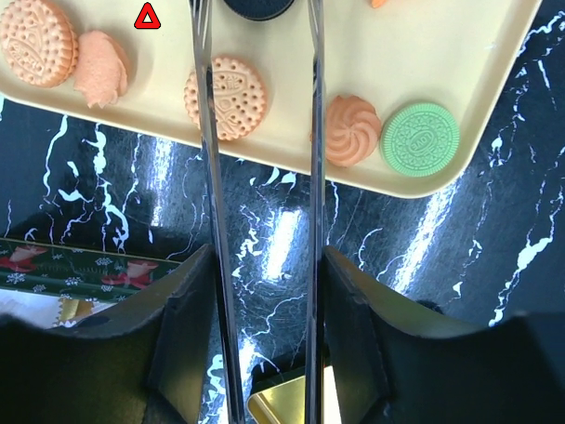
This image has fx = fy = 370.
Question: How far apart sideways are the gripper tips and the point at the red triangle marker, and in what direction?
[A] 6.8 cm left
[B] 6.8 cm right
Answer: A

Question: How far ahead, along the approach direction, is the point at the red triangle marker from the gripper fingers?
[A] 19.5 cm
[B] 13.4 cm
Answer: B

